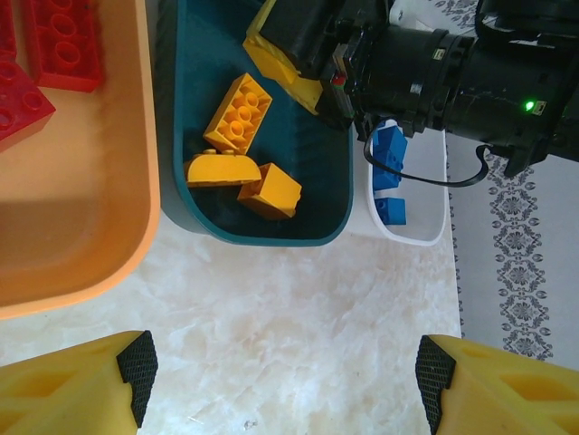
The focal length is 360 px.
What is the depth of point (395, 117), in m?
0.233
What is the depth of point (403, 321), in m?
0.472
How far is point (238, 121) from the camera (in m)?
0.285
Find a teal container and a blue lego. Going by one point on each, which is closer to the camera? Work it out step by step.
Teal container: pixel (202, 56), depth ~ 29.2 cm
Blue lego: pixel (391, 208), depth ~ 40.8 cm
Compare the depths: 29.2 < 40.8
Closer: teal container
